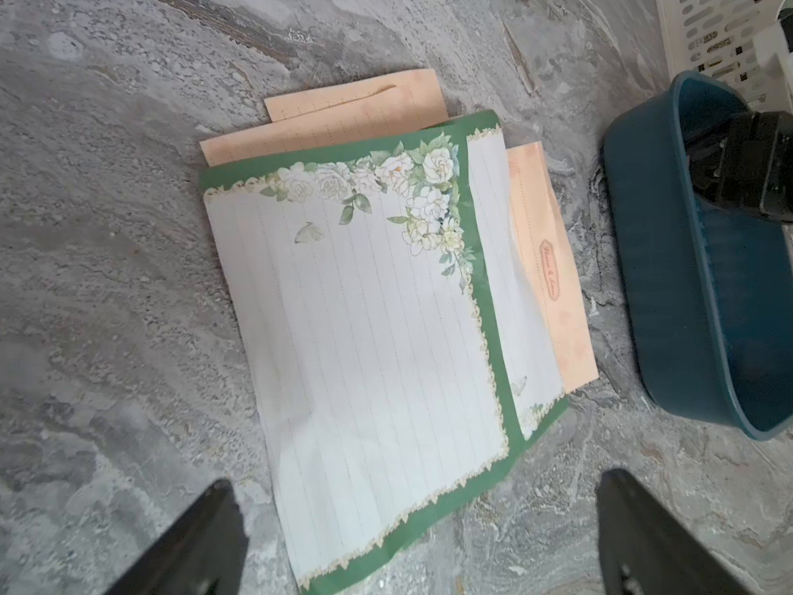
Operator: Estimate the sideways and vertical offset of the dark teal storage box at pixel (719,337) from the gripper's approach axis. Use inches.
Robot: 7.3 right, then 3.7 down
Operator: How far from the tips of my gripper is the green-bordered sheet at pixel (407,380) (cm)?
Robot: 11.4
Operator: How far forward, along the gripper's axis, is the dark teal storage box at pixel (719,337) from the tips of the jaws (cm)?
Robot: 16.1
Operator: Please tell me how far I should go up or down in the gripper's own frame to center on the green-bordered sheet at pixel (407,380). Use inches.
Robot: 2.5 down
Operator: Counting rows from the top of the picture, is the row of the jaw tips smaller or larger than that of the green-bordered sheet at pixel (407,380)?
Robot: larger
